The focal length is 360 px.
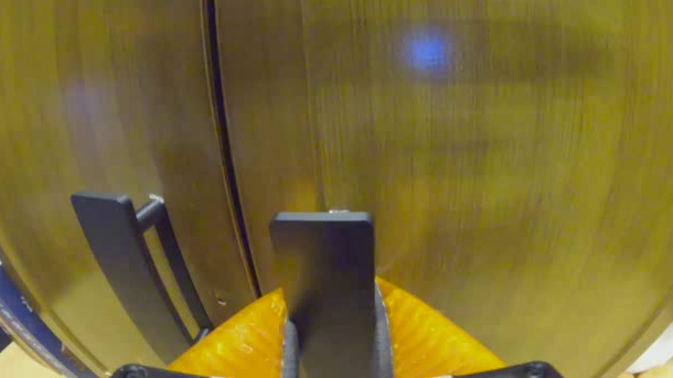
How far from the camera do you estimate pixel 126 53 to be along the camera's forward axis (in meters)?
0.12

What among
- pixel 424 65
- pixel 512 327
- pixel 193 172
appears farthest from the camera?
pixel 512 327

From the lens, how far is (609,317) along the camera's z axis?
0.17 metres

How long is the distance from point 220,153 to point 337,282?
0.07 meters

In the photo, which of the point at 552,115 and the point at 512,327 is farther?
the point at 512,327

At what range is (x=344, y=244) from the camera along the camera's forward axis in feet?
0.35

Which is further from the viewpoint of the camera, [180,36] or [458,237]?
[458,237]

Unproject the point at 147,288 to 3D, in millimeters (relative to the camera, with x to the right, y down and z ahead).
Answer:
(-74, 47, 121)

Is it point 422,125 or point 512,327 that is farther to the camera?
point 512,327

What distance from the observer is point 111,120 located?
0.13 metres

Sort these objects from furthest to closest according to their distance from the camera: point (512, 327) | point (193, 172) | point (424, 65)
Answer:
1. point (512, 327)
2. point (193, 172)
3. point (424, 65)

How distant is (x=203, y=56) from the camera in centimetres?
11.6

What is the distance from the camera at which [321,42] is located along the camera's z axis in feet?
0.36

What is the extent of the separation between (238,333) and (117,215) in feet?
0.20

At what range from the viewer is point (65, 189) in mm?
157

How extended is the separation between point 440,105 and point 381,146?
27mm

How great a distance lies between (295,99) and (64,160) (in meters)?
0.14

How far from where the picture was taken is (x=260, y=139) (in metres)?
0.13

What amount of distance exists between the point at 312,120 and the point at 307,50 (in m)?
0.03

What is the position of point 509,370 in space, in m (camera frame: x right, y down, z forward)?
(0.043, 0.054, 0.072)

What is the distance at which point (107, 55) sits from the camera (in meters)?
0.12

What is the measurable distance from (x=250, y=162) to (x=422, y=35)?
0.08 metres

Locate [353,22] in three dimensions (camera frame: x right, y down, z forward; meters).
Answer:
(0.006, -0.062, 0.105)
